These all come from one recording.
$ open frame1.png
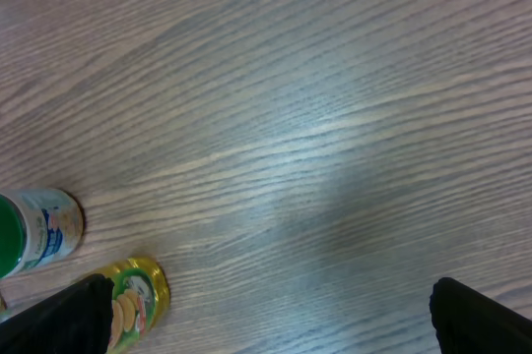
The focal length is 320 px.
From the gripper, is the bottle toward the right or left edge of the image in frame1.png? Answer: left
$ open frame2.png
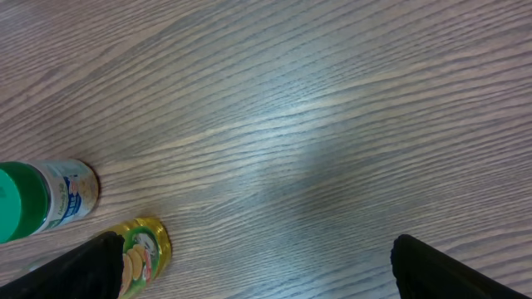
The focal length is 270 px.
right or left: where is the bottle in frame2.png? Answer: left
